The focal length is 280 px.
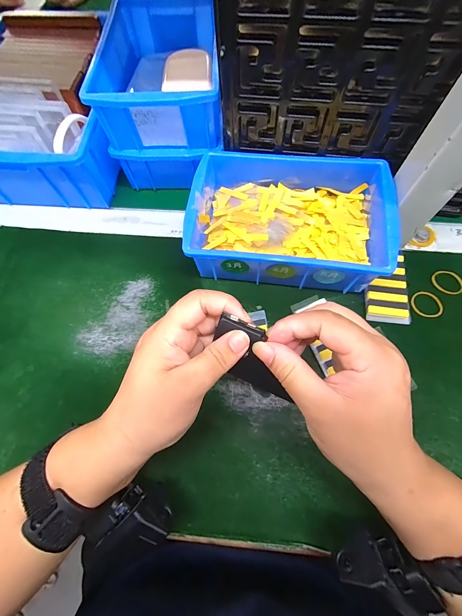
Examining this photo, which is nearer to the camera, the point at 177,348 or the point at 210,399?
the point at 177,348

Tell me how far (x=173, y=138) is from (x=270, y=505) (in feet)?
1.218

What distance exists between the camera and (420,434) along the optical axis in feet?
0.828

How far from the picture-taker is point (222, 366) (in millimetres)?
174

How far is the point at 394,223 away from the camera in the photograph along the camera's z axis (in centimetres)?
25.7

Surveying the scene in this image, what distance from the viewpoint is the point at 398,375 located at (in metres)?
0.145

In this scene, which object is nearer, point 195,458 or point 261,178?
point 195,458

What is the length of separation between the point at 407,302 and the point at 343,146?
0.174 metres

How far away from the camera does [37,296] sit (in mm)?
313

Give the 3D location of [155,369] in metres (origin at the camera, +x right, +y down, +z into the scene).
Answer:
(-0.044, 0.036, 0.163)

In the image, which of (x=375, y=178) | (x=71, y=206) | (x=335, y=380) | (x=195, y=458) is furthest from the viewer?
(x=71, y=206)

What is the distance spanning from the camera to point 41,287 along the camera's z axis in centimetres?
31.8

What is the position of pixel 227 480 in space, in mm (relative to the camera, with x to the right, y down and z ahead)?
(-3, 150, 240)

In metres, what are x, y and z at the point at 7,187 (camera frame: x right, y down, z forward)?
(-0.275, -0.148, 0.340)

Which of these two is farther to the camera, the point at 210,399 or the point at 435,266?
the point at 435,266

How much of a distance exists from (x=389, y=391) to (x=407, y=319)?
0.176 meters

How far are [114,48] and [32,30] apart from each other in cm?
19.3

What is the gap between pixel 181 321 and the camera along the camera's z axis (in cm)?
17.3

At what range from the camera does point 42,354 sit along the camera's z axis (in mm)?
288

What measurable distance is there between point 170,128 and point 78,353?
0.256m

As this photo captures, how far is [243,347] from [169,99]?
0.799 ft

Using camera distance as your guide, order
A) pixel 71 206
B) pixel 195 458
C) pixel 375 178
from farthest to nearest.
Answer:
pixel 71 206 > pixel 375 178 > pixel 195 458

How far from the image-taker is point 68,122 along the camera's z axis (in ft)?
1.018
